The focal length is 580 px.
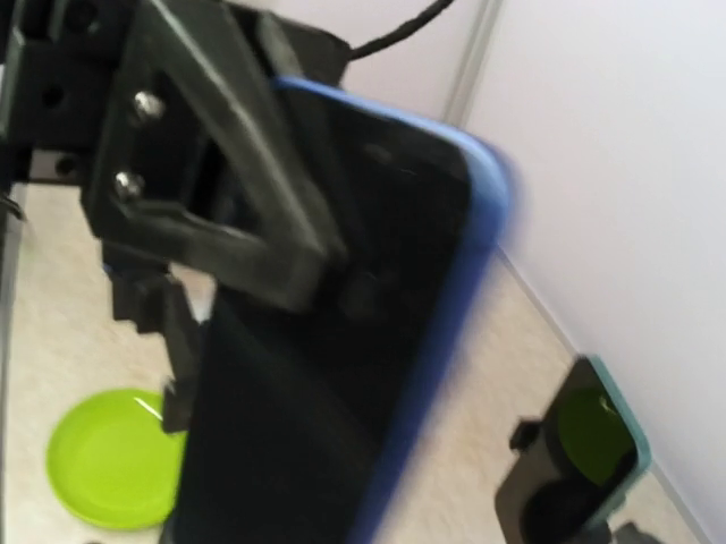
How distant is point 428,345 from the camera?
0.300ft

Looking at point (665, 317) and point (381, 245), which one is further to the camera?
point (665, 317)

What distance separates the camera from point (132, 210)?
0.132m

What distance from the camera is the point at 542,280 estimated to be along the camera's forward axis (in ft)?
2.913

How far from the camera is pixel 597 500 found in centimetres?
26.2

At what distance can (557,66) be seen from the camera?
82.1 cm

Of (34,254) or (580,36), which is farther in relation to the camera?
(580,36)

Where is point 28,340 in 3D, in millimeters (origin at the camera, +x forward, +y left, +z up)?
(597, 370, -77)

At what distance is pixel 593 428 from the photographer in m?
0.269

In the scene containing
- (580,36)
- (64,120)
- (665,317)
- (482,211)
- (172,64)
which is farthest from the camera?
(580,36)

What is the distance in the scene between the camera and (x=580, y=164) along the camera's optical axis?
0.798 meters

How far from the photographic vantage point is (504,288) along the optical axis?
868 millimetres

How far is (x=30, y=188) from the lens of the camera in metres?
0.794

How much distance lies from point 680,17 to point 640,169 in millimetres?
197

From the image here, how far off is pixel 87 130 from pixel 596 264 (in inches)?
29.97

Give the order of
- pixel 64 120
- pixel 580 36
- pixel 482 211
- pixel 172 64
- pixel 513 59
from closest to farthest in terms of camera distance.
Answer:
pixel 482 211, pixel 172 64, pixel 64 120, pixel 580 36, pixel 513 59

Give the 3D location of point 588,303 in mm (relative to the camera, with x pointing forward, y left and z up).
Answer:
(801, -333, -44)

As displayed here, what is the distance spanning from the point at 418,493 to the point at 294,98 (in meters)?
0.538

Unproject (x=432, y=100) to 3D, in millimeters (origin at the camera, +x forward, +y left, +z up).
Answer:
(1024, -137, 313)

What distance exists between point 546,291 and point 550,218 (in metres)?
0.116

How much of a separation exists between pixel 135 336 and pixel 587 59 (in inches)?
27.73

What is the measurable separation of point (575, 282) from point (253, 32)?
77.5 centimetres

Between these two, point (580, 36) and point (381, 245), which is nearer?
point (381, 245)
